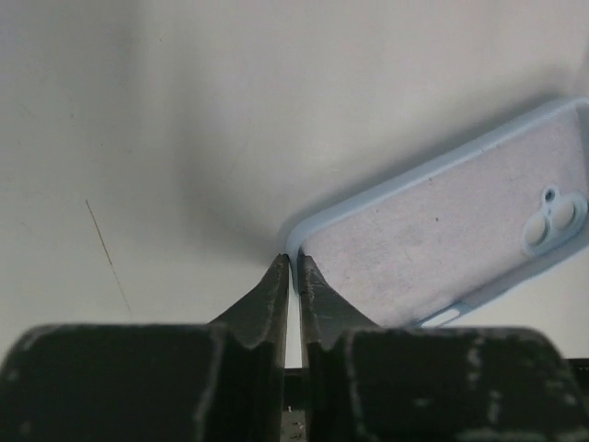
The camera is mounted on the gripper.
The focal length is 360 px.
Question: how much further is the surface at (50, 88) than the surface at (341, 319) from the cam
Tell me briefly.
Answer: Estimated 0.032 meters.

